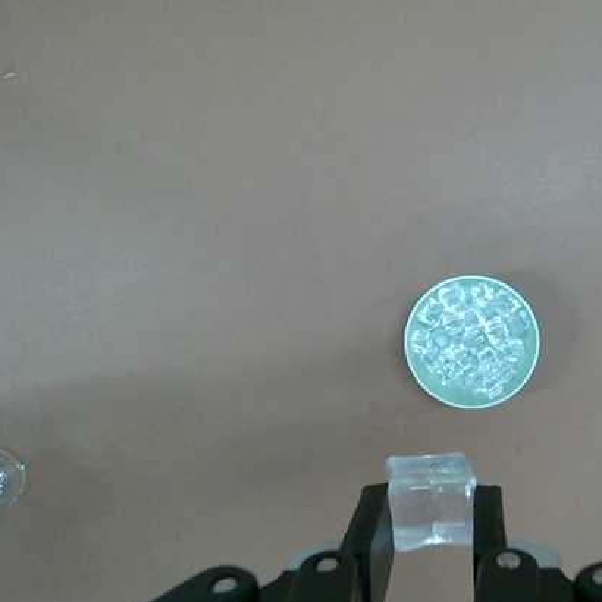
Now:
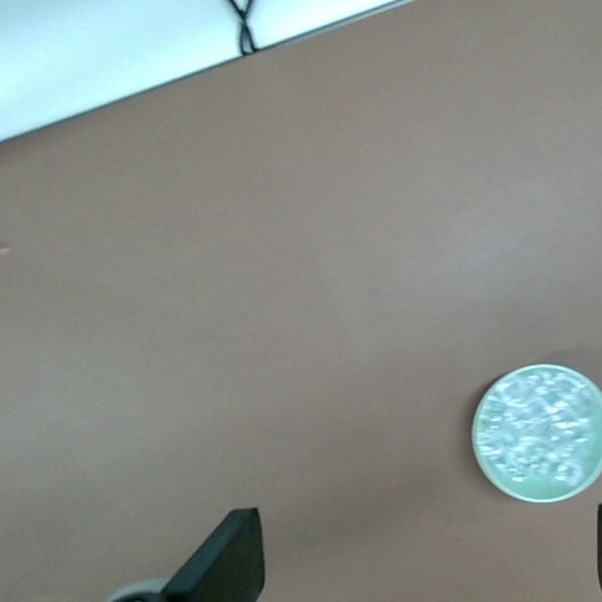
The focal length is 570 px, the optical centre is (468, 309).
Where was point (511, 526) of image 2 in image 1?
[433, 427]
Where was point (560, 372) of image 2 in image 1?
[501, 288]
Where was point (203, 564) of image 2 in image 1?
on the gripper
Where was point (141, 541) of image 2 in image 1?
[99, 367]
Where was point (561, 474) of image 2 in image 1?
[484, 386]
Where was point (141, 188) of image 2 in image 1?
[140, 37]
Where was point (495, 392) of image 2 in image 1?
[434, 295]
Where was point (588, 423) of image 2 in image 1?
[520, 344]
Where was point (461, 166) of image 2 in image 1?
[450, 68]
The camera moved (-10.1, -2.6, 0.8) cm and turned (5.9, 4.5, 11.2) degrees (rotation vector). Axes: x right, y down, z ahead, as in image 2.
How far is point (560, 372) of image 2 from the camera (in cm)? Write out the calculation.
In image 1: (501, 288)
Lens distortion: small
Corrected for the turn = (501, 288) rotated by (-5.9, -4.5, -11.2) degrees = (457, 345)
Disparity in x = 457 - 560 = -103 px
Pixels from centre = 457 - 468 = -11 px
Depth = (focal length * move right - pixels from centre * move ahead) / disparity = (570 * (-10.1) - (-11) * 0.8) / (-103) = (-5757 - (-8.8)) / (-103) = -5748.2 / (-103) = 55.8 cm
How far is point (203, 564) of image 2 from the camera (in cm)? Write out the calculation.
In image 1: it moves with the camera, so can't triangulate
Depth ~ 11.9 cm
